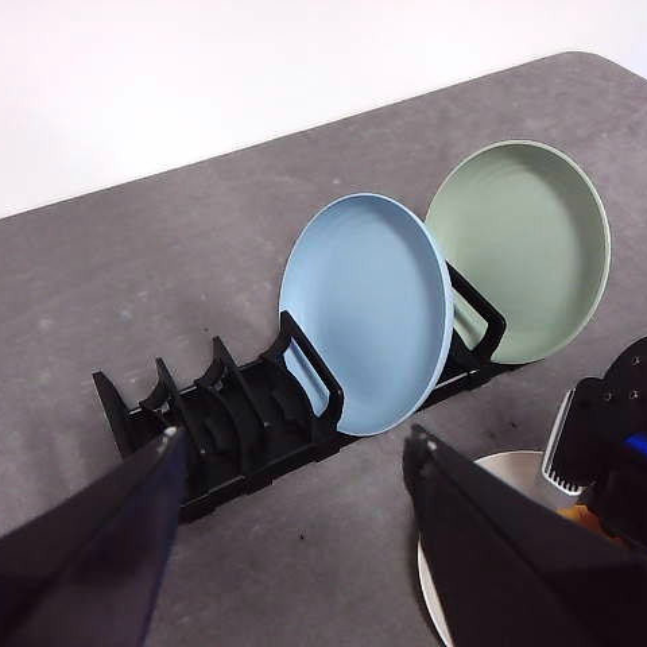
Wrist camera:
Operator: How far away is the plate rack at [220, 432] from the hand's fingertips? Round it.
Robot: Roughly 16 inches.
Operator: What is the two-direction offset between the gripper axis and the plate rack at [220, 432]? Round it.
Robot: 3 inches left, 8 inches down.
